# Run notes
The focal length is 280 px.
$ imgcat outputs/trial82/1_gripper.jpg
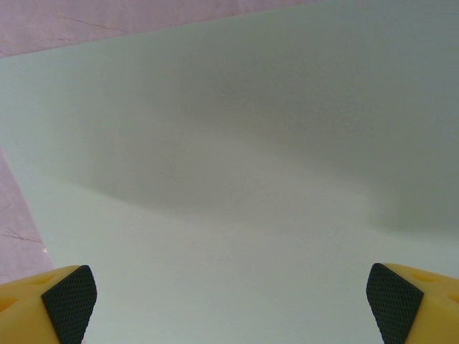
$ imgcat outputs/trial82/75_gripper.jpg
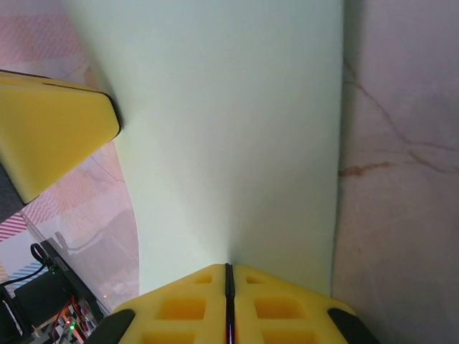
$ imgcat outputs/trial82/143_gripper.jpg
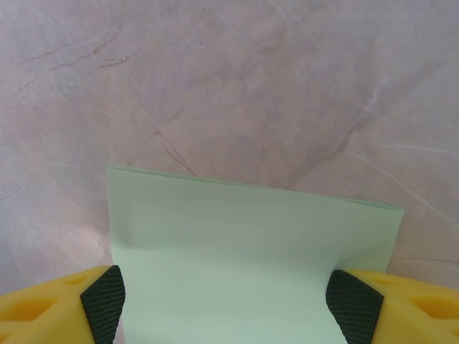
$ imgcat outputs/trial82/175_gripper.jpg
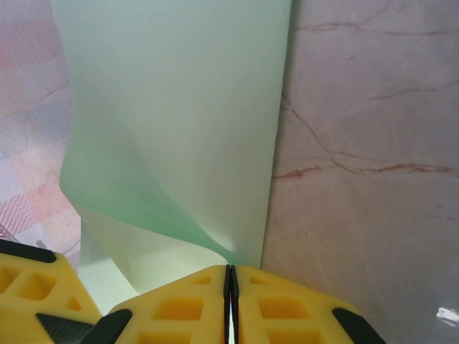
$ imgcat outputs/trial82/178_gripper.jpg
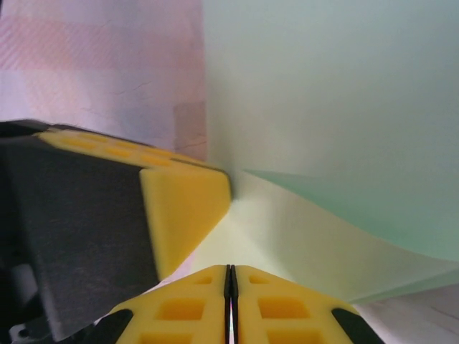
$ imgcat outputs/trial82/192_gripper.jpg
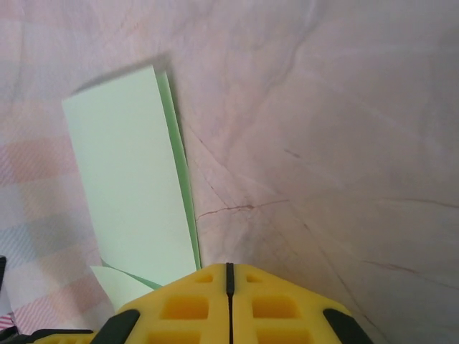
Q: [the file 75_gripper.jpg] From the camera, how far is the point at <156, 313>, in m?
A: 0.063 m.
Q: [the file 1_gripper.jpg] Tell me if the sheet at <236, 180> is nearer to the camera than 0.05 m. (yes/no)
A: No.
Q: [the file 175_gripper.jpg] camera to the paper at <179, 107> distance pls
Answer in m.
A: 0.080 m.
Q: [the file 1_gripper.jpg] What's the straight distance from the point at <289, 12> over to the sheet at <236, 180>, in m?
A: 0.058 m.
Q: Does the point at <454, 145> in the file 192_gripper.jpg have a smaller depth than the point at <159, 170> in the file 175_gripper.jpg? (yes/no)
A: Yes.
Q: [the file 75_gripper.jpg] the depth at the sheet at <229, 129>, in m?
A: 0.068 m.
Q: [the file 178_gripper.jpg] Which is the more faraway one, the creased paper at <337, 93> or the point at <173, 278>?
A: The point at <173, 278>.
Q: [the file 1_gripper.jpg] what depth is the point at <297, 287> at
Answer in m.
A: 0.123 m.
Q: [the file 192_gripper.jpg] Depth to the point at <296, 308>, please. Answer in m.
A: 0.065 m.
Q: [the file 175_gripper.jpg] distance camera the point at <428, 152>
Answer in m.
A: 0.048 m.
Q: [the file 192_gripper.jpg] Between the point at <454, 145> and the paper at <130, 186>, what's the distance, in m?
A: 0.124 m.
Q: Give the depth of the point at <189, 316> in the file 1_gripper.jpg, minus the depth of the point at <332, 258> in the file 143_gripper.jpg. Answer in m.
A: 0.050 m.
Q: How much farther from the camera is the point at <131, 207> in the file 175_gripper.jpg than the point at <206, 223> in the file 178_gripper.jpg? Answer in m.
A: 0.023 m.
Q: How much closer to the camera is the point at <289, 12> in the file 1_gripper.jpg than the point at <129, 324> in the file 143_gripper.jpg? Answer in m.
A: 0.039 m.
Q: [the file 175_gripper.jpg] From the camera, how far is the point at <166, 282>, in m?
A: 0.116 m.
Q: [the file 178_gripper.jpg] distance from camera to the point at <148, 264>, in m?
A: 0.082 m.
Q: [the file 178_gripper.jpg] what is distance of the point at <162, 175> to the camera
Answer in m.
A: 0.079 m.
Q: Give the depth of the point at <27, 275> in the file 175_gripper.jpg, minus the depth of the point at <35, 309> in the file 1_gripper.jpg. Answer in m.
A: 0.032 m.
